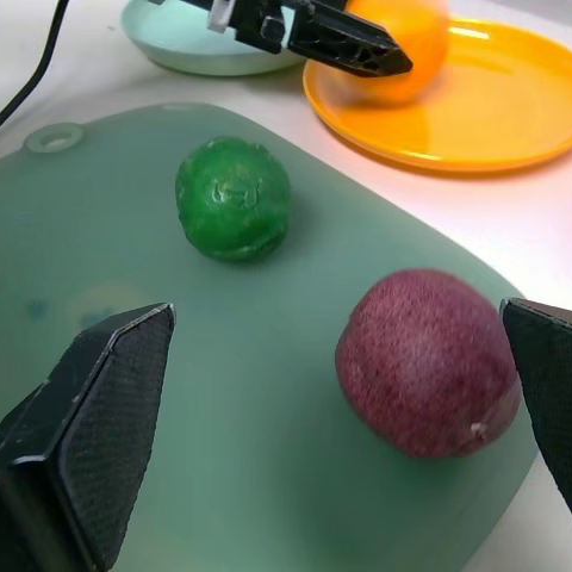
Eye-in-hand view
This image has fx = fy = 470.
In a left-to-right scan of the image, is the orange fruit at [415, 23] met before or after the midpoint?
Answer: after
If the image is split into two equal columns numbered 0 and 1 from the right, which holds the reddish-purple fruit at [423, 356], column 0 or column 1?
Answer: column 0
